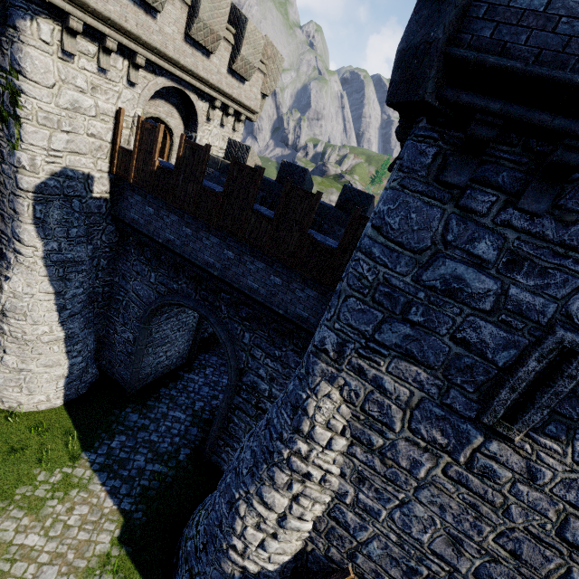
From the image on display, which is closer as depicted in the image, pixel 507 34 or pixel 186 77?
pixel 507 34

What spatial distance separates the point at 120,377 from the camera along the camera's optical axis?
14.5 m

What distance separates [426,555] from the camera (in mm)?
5637

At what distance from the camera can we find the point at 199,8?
9.81m

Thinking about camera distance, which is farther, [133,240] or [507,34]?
[133,240]

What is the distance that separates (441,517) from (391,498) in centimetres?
89

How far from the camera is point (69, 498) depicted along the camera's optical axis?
999 cm

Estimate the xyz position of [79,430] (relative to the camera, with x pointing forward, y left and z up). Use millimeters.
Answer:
(12039, 8747, -5850)

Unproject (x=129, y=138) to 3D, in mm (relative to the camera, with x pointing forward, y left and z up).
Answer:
(10805, 5959, 5622)

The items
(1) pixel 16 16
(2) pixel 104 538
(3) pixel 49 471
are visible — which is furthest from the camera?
(3) pixel 49 471

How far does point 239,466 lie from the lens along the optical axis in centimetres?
734

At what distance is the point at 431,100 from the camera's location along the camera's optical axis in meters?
3.76

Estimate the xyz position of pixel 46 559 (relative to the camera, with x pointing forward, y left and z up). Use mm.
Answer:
(8562, 7184, -7987)

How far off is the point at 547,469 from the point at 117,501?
12.7 meters

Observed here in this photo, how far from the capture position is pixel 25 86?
797cm

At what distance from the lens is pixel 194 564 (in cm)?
813

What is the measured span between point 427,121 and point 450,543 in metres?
7.32

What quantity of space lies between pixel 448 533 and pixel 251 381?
7166 millimetres

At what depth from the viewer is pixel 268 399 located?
1075 cm

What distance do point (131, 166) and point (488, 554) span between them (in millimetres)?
13743

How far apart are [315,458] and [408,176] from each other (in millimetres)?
5623

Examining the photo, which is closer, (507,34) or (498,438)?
(507,34)

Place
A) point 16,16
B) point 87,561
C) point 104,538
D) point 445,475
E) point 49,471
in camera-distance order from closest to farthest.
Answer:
point 445,475
point 16,16
point 87,561
point 104,538
point 49,471
